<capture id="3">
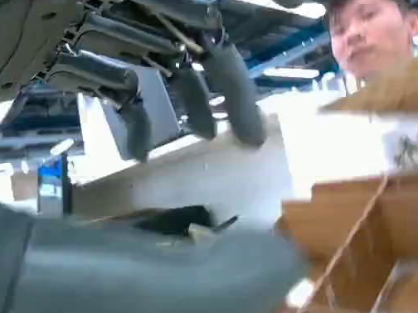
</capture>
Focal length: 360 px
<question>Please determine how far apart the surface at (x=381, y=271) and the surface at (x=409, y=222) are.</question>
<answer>1.5 in</answer>
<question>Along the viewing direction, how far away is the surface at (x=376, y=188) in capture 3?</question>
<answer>10.4 in</answer>
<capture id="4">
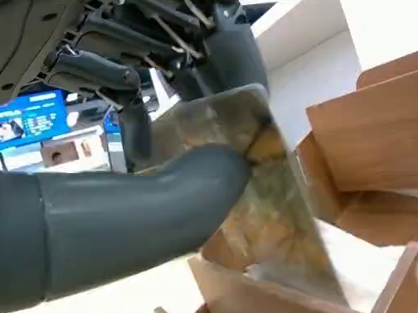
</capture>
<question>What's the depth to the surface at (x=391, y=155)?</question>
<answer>6.1 in</answer>
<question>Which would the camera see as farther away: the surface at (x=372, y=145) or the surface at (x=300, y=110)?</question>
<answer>The surface at (x=300, y=110)</answer>
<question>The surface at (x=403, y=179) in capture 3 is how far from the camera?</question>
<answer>10.1 in</answer>
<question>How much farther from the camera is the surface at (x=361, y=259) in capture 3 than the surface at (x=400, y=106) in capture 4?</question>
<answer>3.4 in</answer>
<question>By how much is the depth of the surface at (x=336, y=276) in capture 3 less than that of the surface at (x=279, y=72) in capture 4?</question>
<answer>16.8 in</answer>
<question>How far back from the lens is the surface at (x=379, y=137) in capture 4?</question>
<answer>6.1 in</answer>
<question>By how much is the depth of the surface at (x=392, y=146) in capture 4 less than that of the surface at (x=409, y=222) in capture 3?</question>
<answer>3.1 in</answer>
